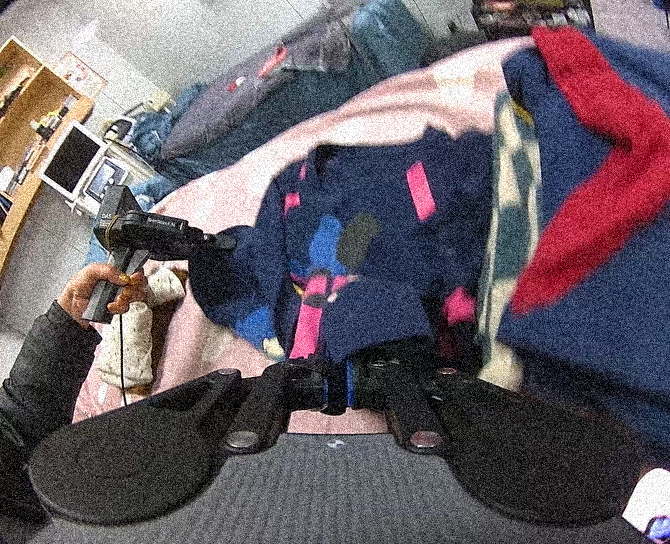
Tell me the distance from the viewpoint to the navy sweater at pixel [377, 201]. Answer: 31.1 centimeters.
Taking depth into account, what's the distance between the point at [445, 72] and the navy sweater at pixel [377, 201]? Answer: 20.8 centimeters.
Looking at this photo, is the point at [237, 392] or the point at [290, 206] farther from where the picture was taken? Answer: The point at [290, 206].
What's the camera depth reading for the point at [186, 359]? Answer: 44.3 centimeters.
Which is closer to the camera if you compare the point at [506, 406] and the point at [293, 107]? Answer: The point at [506, 406].
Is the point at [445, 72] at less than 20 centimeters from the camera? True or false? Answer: False.
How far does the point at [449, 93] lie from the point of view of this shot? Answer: 30.9 centimeters.
